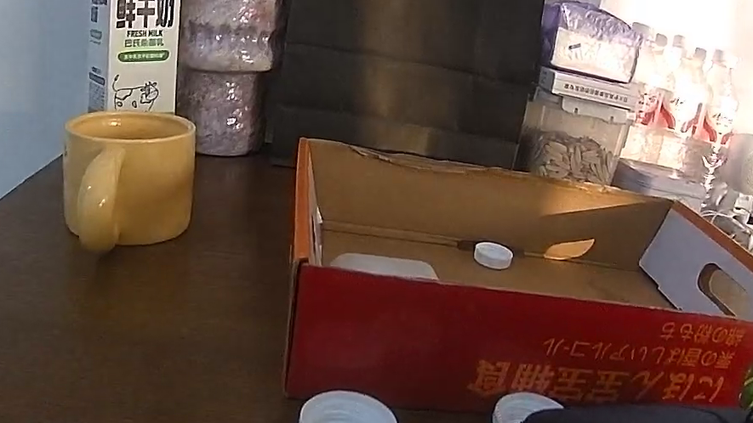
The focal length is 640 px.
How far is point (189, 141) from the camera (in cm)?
43.5
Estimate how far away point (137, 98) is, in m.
0.58
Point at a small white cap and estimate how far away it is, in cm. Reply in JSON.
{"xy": [488, 254], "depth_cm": 46.6}
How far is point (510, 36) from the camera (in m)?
0.58
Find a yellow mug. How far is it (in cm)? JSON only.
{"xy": [128, 161], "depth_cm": 40.1}
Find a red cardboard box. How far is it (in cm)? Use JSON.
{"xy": [724, 323], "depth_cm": 27.0}
